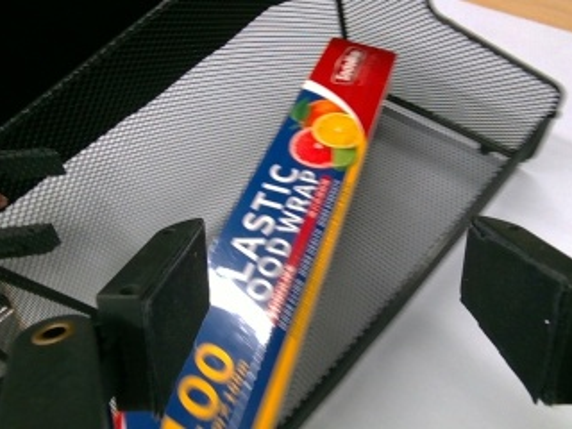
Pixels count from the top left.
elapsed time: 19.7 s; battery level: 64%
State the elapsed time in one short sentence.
The elapsed time is 19.7 s.
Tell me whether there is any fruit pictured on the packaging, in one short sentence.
Yes, there is fruit pictured on the packaging.
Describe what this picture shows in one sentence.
A long blue, red and yellow box of plastic food wrap lies in a black mesh basket on a white surface, with dark gripper fingers at the edges of the view.
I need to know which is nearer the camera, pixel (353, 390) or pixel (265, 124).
pixel (353, 390)
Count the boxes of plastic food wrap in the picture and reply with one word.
One
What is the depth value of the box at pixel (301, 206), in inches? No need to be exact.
~8 inches
